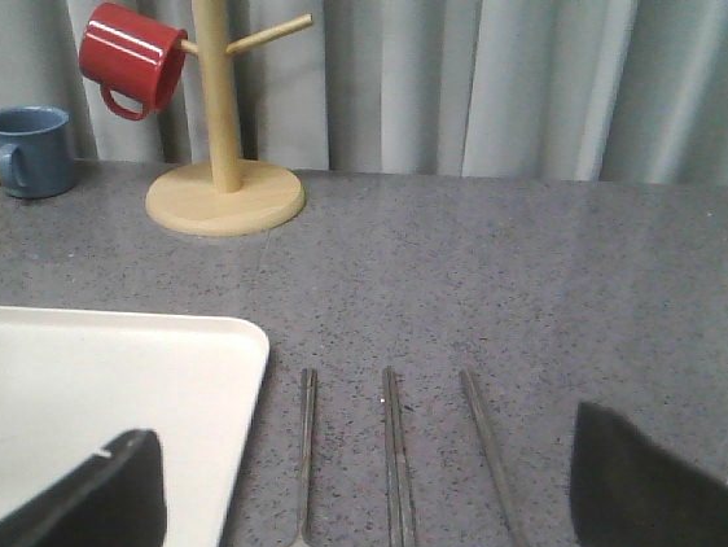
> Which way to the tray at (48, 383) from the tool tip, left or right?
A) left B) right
A) left
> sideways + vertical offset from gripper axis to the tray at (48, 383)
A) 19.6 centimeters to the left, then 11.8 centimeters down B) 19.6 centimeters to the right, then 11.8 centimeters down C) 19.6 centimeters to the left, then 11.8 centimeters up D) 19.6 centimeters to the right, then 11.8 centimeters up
A) 19.6 centimeters to the left, then 11.8 centimeters down
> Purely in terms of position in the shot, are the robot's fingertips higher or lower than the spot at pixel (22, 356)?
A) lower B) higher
A) lower
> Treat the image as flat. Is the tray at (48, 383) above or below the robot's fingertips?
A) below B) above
B) above
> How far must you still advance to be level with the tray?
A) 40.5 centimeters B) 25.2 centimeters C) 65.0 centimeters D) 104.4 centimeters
B) 25.2 centimeters
